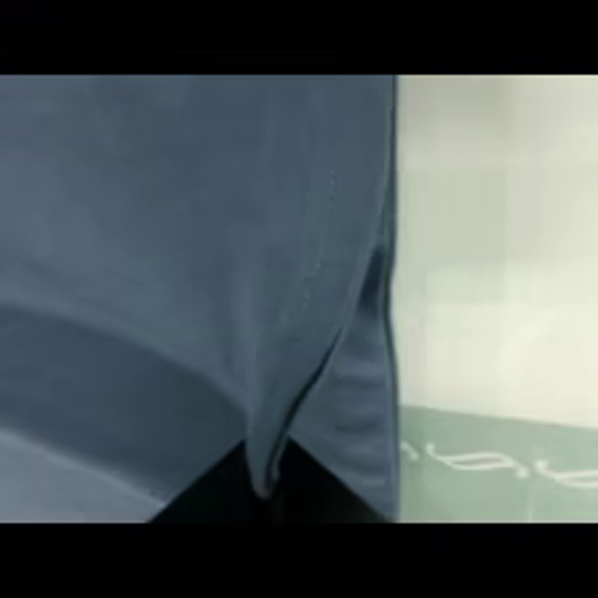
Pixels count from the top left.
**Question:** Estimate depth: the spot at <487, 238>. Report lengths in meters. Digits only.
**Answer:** 0.180

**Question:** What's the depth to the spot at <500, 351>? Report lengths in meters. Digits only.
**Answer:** 0.197

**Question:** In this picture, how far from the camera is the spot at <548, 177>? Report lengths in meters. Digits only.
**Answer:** 0.165

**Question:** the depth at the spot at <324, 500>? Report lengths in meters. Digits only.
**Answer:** 0.141

